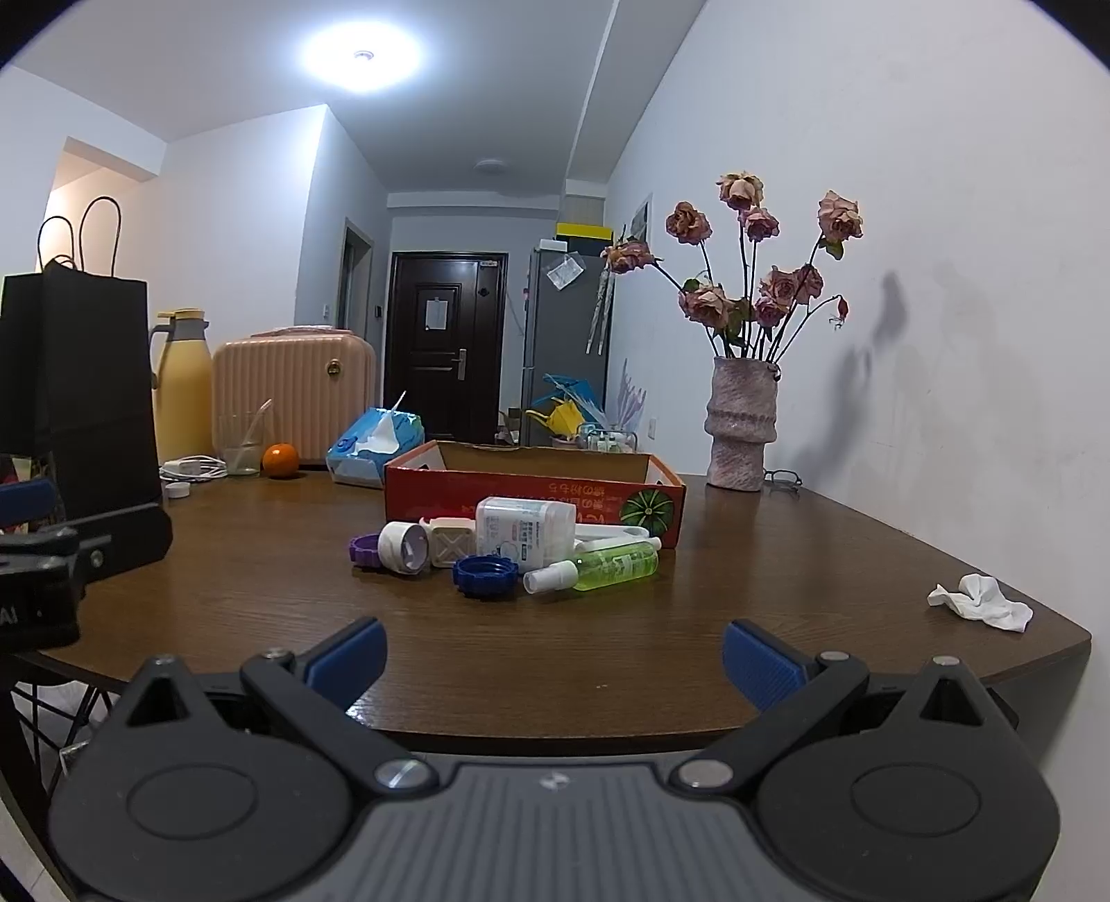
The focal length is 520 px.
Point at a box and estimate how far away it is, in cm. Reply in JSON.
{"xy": [441, 477], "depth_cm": 54.6}
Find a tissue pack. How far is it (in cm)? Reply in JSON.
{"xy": [379, 434], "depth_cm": 75.0}
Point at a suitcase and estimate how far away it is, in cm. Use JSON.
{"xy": [318, 374], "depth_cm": 80.5}
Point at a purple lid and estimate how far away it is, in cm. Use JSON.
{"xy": [364, 549], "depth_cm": 43.6}
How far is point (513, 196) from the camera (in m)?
4.40
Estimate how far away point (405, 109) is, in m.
2.61
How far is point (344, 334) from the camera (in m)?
0.82
